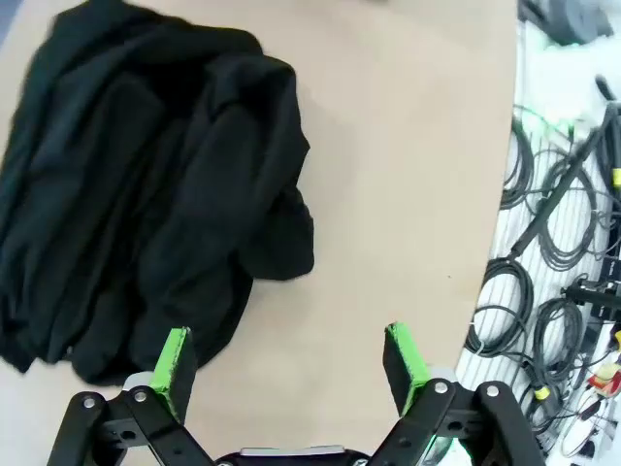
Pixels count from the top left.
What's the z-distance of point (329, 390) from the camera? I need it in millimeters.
That's 349 millimeters.
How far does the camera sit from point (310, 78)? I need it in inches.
I'd say 12.2 inches.
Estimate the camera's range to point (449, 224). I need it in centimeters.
That's 36.1 centimeters.
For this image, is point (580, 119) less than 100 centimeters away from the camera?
Yes.
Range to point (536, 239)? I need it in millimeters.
It's roughly 573 millimeters from the lens.
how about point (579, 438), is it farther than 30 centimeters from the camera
Yes.
